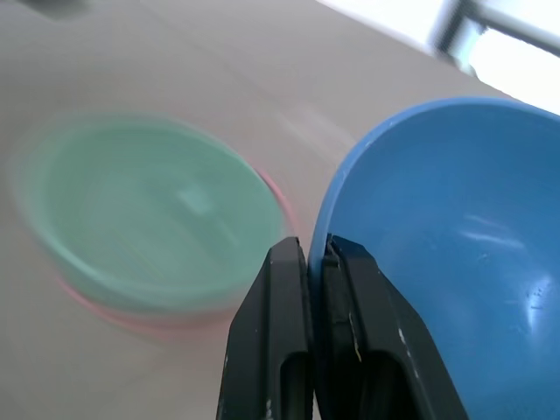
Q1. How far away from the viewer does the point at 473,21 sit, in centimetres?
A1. Around 81.7 centimetres

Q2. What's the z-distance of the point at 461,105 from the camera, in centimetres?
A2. Around 11.0 centimetres

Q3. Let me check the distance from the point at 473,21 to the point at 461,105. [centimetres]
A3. Around 92.1 centimetres

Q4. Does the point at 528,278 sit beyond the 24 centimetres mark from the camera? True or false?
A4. False

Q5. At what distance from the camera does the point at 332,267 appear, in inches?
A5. Around 3.0 inches

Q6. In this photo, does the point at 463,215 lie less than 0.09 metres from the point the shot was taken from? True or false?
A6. False

